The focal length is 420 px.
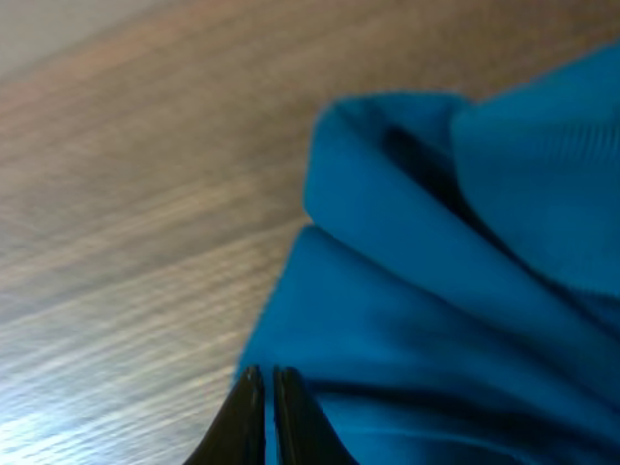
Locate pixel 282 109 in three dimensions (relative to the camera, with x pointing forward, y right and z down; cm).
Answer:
(18.4, -1.3, -5.4)

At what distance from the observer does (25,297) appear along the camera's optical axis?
0.166 metres

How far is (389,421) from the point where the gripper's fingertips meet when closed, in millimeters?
63

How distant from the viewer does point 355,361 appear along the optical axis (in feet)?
0.477

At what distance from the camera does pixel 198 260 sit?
0.166 metres

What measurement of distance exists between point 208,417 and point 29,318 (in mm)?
86

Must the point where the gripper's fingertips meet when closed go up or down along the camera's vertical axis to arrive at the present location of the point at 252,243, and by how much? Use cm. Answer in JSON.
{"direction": "up", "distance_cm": 3.0}

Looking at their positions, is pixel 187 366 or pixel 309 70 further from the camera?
pixel 309 70

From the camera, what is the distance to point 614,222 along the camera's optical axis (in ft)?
0.478

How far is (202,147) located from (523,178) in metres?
0.127

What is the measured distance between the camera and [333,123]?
0.163 meters

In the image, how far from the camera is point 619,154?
0.151 m

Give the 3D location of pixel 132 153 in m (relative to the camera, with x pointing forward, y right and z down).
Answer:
(0.183, -0.080, -0.036)

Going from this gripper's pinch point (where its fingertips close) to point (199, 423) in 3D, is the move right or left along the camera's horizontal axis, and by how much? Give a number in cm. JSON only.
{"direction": "left", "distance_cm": 3.2}

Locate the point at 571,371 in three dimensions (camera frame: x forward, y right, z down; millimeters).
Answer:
(137, 82, 44)

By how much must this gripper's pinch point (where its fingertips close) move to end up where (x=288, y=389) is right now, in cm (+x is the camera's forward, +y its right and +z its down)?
(-1.6, 0.4, -0.5)

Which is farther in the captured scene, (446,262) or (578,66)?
(578,66)

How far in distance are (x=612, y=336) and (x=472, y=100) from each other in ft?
0.330

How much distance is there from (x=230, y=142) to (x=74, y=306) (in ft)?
0.310

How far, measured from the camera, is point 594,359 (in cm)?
13.7

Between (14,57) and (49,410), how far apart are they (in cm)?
16.8

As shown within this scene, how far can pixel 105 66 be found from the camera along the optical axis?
198 mm

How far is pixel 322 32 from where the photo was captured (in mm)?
195

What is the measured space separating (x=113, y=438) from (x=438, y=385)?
0.385 ft

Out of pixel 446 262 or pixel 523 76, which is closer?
pixel 446 262
